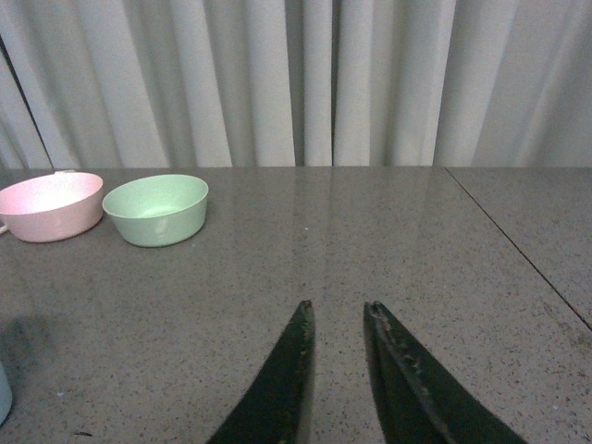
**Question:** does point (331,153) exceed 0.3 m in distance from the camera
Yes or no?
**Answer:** Yes

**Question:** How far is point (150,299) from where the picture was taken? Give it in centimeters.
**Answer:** 34.3

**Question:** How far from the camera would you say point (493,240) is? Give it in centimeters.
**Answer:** 42.4

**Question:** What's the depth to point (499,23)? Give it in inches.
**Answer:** 20.6

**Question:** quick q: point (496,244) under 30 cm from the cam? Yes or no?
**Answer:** No

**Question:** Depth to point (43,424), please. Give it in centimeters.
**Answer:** 23.9

